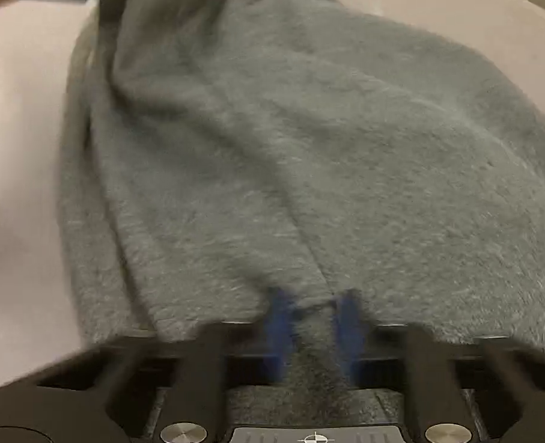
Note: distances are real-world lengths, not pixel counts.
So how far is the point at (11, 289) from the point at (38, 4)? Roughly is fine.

about 0.32 m

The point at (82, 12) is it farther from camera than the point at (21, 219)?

yes

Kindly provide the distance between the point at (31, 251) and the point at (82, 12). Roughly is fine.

about 0.25 m

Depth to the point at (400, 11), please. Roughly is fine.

about 0.34 m

